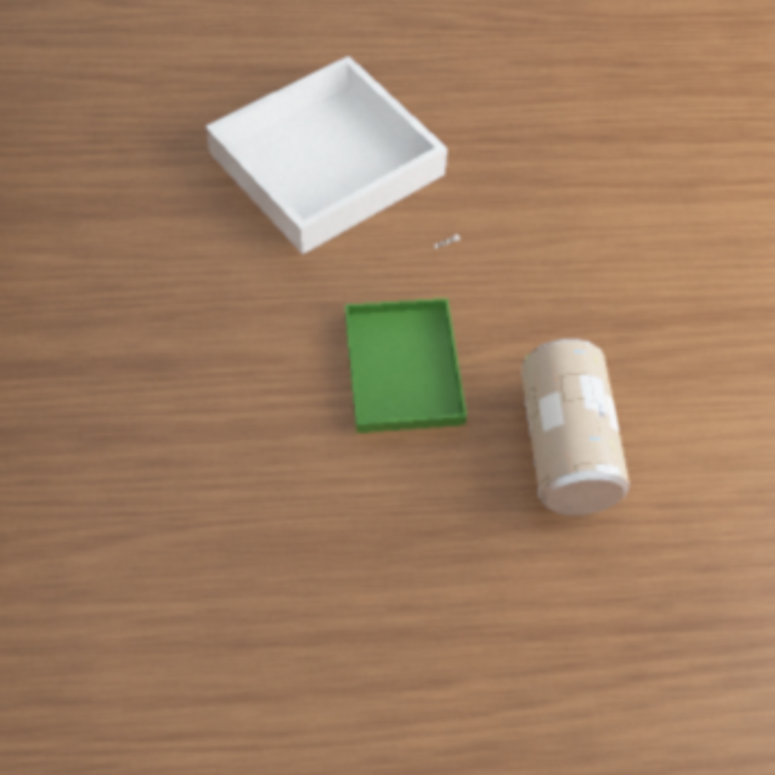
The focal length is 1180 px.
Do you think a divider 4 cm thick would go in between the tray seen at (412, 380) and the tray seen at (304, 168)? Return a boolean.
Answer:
True
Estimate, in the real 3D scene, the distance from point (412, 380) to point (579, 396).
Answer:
15 cm
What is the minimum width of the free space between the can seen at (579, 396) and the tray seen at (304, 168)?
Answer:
22 cm
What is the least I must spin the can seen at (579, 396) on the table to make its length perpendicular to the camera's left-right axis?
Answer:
6 degrees
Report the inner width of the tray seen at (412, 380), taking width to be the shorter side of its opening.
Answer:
8 cm
